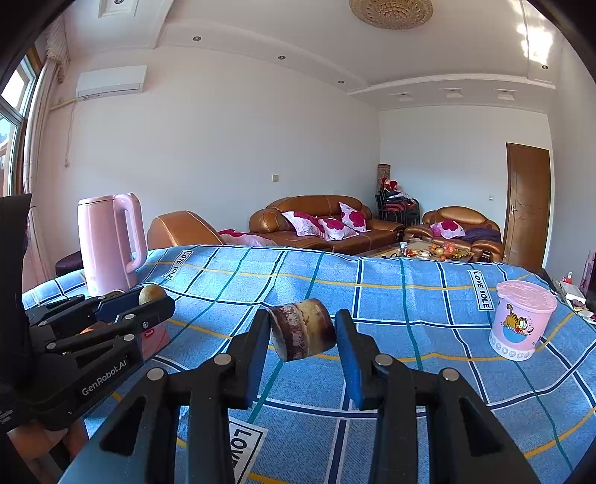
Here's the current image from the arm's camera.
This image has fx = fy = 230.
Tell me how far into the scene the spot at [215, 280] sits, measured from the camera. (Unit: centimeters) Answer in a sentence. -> From the viewpoint of this photo, the spot at [215, 280] is 42.1cm away.
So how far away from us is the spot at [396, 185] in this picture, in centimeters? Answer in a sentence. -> The spot at [396, 185] is at a depth of 382.7cm.
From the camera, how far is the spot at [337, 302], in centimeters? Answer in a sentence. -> From where the picture was taken, the spot at [337, 302] is about 35.0cm away.
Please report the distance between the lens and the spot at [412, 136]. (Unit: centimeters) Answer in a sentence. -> From the lens, the spot at [412, 136] is about 359.4cm away.
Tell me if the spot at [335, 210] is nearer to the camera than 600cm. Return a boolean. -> True
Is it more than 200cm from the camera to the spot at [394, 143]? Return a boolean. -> True
